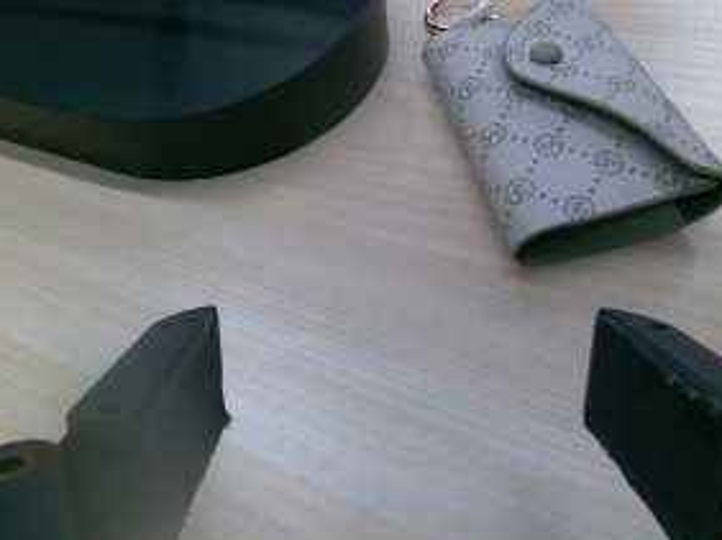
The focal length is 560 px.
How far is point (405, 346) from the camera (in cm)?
16.1
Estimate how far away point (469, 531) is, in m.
0.133
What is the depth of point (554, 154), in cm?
16.4
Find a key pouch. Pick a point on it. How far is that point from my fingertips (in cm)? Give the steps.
Where the fingertips would meet: pixel (398, 349), depth ~ 11.2 cm
Key pouch: pixel (597, 170), depth ~ 16.0 cm
Forward = object depth - fingertip depth = 16.0 - 11.2 = 4.8 cm
Right of the fingertips ~ 6.2 cm
Down from the fingertips ~ -4.8 cm
Total distance = sqrt(forward**2 + right**2 + down**2) = sqrt(4.8**2 + 6.2**2 + (-4.8)**2) = 9.2 cm
